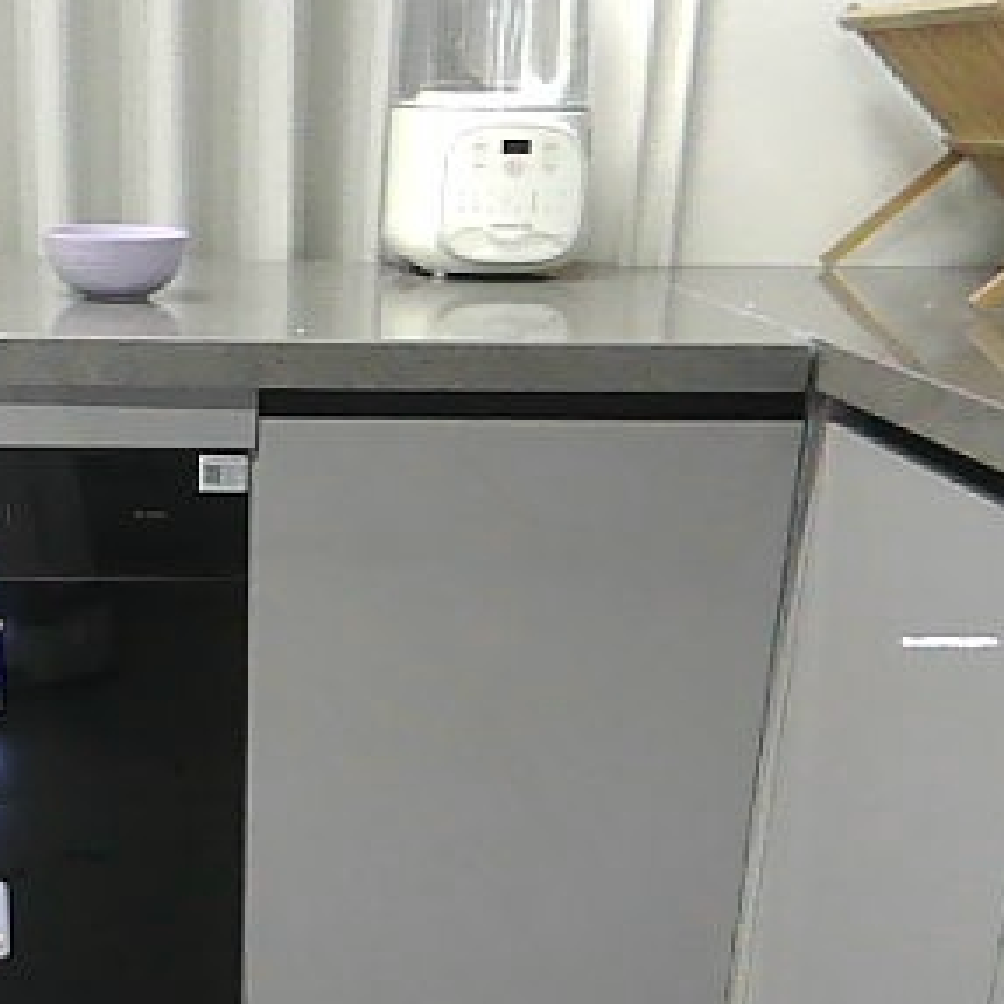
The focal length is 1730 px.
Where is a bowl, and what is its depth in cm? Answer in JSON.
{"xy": [120, 257], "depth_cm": 154.0}
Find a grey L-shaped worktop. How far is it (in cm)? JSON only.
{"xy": [498, 323], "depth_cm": 150.8}
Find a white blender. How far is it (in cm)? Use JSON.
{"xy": [481, 148], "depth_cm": 175.2}
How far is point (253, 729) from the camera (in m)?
1.522
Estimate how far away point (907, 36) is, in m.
1.773
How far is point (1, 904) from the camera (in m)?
1.568
